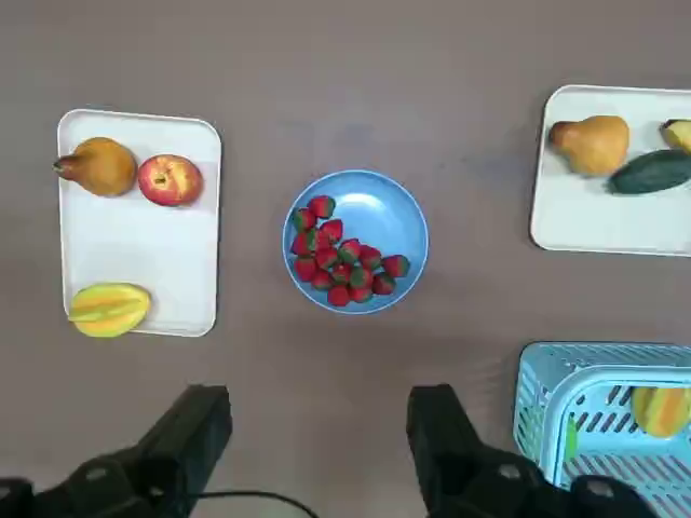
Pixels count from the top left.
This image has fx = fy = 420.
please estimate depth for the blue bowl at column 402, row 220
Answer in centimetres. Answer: Roughly 58.2 centimetres
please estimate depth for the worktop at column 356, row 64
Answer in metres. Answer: Roughly 0.550 metres
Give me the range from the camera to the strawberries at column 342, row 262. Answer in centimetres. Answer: Roughly 57.2 centimetres
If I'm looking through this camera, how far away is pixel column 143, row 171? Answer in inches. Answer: Roughly 20.6 inches
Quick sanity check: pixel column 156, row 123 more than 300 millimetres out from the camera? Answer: Yes
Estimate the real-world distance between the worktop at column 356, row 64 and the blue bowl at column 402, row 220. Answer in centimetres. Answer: Roughly 21.6 centimetres
